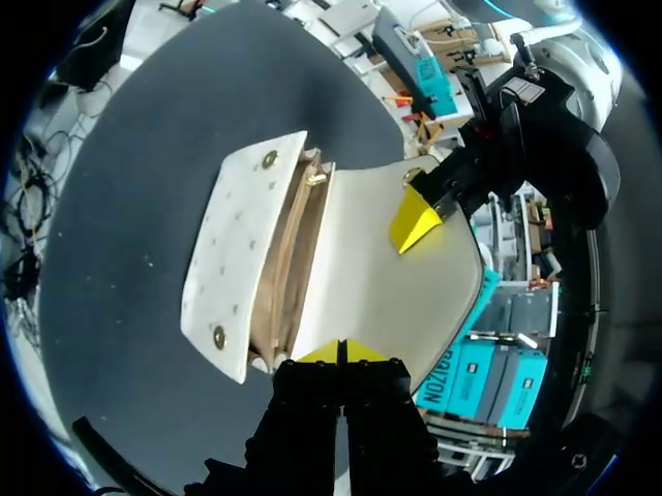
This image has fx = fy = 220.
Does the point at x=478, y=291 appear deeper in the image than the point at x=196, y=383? no
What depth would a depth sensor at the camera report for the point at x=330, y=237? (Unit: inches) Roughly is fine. approx. 7 in
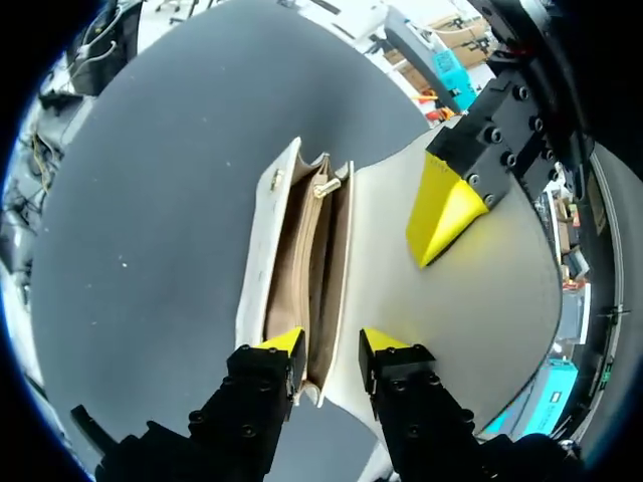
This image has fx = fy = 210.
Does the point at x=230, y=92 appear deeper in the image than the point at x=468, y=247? yes
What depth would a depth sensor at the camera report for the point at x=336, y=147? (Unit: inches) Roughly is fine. approx. 12 in
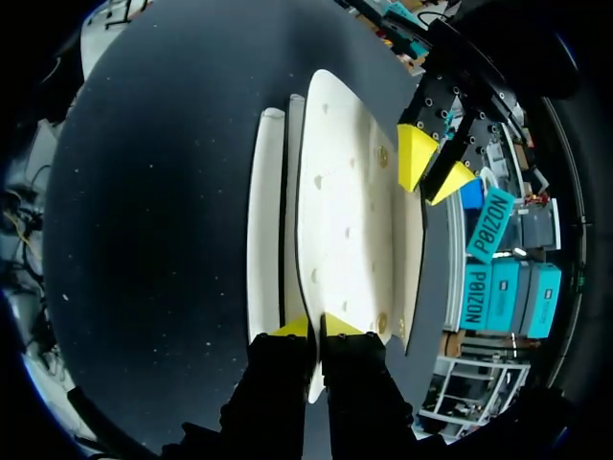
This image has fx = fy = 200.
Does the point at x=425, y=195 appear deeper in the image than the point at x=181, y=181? yes
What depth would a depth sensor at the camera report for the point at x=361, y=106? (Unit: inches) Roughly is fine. approx. 5 in
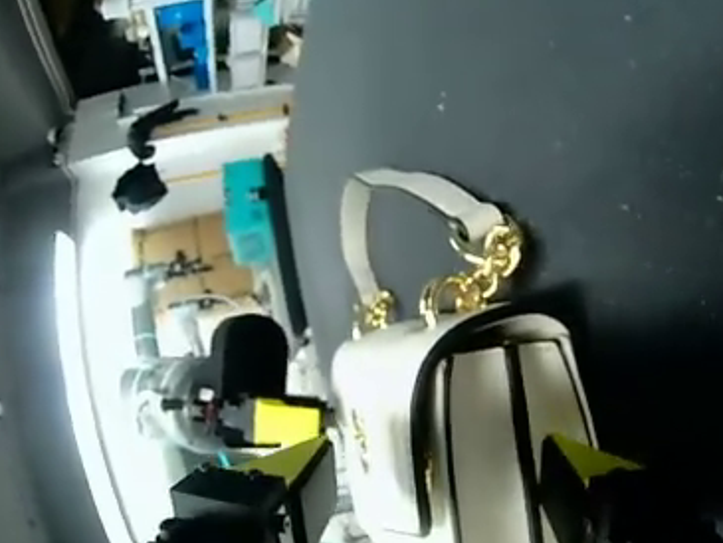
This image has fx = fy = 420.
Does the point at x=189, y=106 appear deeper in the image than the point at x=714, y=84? yes
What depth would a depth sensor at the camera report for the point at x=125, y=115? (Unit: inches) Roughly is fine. approx. 127 in
